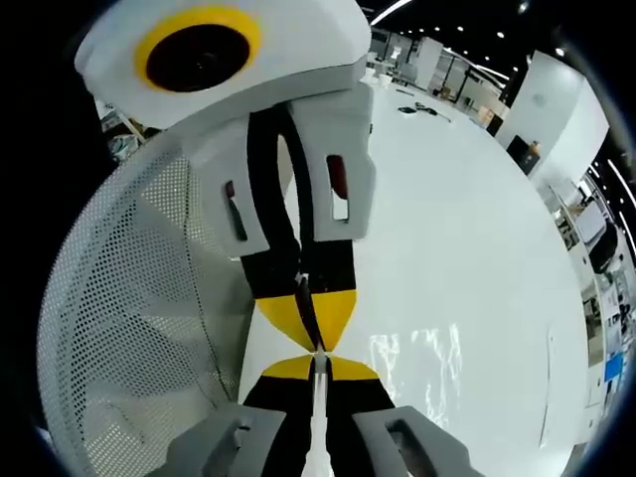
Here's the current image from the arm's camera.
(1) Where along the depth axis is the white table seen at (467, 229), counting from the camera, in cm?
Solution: 30.9 centimetres
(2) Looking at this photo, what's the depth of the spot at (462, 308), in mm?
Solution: 228 millimetres
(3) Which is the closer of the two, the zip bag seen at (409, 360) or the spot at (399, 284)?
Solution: The zip bag seen at (409, 360)
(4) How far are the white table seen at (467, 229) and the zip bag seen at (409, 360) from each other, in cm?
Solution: 26.4 centimetres
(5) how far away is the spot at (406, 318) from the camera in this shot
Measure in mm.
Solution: 214 millimetres
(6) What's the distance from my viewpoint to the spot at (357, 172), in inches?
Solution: 2.8 inches
